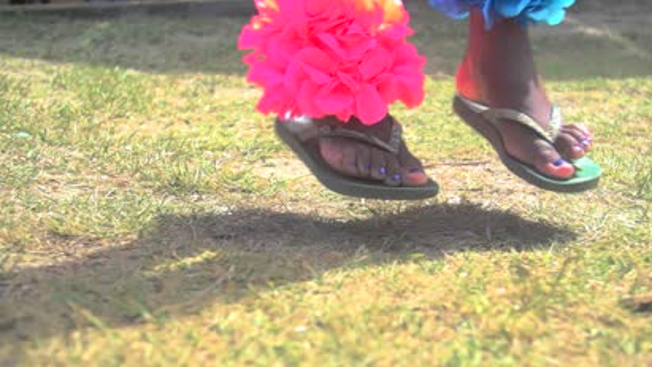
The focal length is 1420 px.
(1) From the camera's point of view, is the pink pom pom @ column 332, row 51 more than 450cm away?
A: No B: Yes
Solution: A
(2) From the camera's point of view, is the flip flop sandal @ column 338, row 181 more than 290cm away?
A: No B: Yes
Solution: A
(3) From the camera's point of view, is the embellished sandal strap @ column 354, row 135 more than 400cm away?
A: No B: Yes
Solution: A
(4) From the camera's point of view, is pixel column 329, row 134 more than 100cm away?
A: No B: Yes
Solution: B
(5) From the camera's point of view, is pixel column 394, row 154 more than 500cm away?
A: Yes B: No
Solution: B
(6) From the camera's point of view, is pixel column 192, row 293 more than 200cm away?
A: Yes B: No
Solution: B
(7) What depth does the camera see pixel column 48, row 274 at?
A: 117cm B: 243cm C: 169cm D: 351cm
Solution: C
(8) Give me the direct distance from the pink pom pom @ column 332, row 51 to the embellished sandal strap @ column 354, row 135.
A: 27cm B: 12cm
Solution: B
